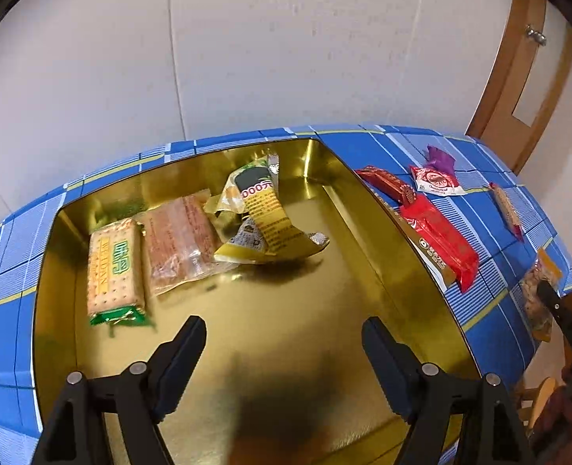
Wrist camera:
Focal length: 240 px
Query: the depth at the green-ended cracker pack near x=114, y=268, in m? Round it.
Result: approx. 0.16 m
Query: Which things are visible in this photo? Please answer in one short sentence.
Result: The photo shows an open container, assorted snack packets, a blue checked surface, a pale wall, part of a wooden door and black gripper fingers.
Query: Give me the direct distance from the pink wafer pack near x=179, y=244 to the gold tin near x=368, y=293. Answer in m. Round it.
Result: approx. 0.16 m
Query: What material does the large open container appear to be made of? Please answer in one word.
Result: Metal
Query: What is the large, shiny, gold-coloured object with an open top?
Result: It is an open container with several snack packets inside.
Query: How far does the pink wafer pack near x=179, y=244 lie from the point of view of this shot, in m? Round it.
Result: approx. 0.18 m
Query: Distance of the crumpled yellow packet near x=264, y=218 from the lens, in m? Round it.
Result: approx. 0.17 m
